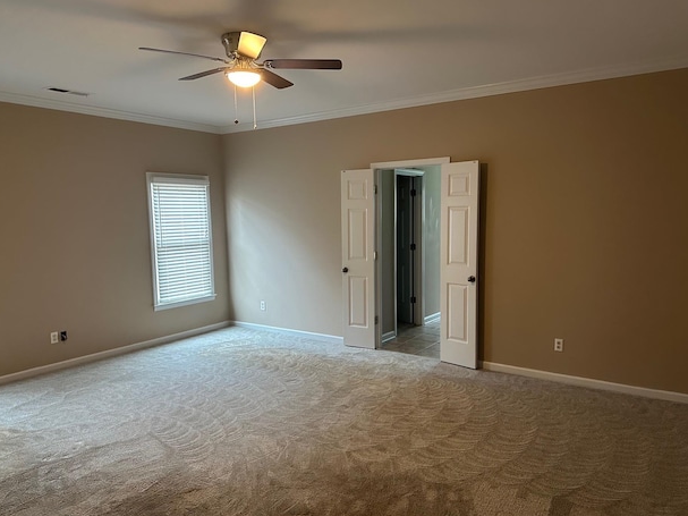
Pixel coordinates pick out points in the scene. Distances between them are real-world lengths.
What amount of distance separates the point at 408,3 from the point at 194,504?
3045 millimetres

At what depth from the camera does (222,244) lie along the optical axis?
682 centimetres

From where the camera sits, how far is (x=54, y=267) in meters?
5.02

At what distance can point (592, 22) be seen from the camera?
9.75 ft

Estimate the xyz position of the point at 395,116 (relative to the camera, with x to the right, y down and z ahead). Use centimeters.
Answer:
(56, -156, 523)

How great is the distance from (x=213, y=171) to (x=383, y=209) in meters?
2.48

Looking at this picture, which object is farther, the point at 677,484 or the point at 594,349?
the point at 594,349

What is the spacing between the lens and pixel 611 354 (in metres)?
4.17

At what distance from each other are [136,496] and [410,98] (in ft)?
13.9

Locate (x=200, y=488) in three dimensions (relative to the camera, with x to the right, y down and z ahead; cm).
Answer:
(-84, 135, 278)

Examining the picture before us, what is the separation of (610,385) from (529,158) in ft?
7.14

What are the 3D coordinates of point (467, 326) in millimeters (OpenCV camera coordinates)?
(1258, 693, 4809)

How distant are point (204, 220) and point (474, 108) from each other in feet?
12.5

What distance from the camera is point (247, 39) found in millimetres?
3020

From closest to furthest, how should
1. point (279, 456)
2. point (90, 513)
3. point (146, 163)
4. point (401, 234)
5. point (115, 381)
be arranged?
point (90, 513), point (279, 456), point (115, 381), point (146, 163), point (401, 234)

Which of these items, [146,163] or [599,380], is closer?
[599,380]

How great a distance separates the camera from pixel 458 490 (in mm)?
2713

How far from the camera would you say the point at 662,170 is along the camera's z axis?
12.6ft

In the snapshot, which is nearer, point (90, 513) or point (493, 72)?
point (90, 513)

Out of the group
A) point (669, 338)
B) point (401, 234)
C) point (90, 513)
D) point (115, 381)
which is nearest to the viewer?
point (90, 513)

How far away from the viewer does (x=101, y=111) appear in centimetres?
530

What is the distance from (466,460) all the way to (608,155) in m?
2.84

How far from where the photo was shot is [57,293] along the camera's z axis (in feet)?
16.6
